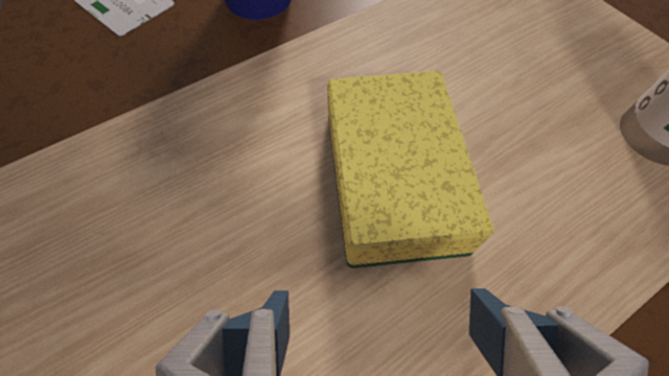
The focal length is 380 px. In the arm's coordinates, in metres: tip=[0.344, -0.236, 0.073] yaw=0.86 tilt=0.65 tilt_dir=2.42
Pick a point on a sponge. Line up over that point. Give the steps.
Sponge: at (402, 171)
Going straight down, the gripper lands at: (367, 333)
Error right in the image ≈ 0.019 m
Error up in the image ≈ 0.076 m
Image right, in the arm's axes = (cos(yaw), sin(yaw)) = (cos(0.86), sin(0.86)) = (0.652, 0.758)
Image up, in the arm's axes = (-sin(yaw), cos(yaw)) = (-0.758, 0.652)
Move = error right * image right + error up * image up = 0.019 * (0.652, 0.758) + 0.076 * (-0.758, 0.652) = (-0.045, 0.064) m
Goal = tip + move = (0.344, -0.236) + (-0.045, 0.064) = (0.299, -0.172) m
Length of the move = sqrt((-0.045)^2 + 0.064^2) = 0.078 m
Lined up before the move (within 0.02 m)? 0.078 >= 0.02, so no
